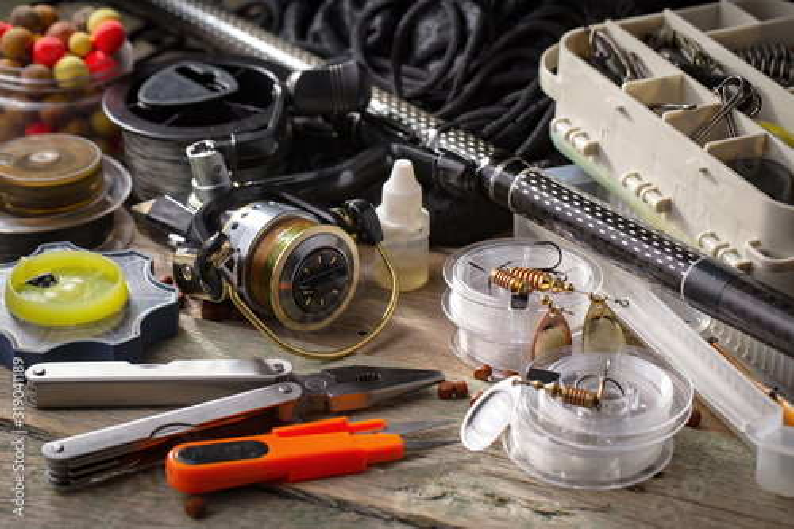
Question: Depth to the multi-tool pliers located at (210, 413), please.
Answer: 65.9 centimeters

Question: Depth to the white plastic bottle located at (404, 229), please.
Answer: 76.5 centimeters

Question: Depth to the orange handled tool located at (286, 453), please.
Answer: 64.2 centimeters

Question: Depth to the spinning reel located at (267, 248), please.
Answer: 71.3 centimeters

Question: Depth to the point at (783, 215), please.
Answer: 66.6 centimeters

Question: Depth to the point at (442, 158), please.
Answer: 79.0 centimeters

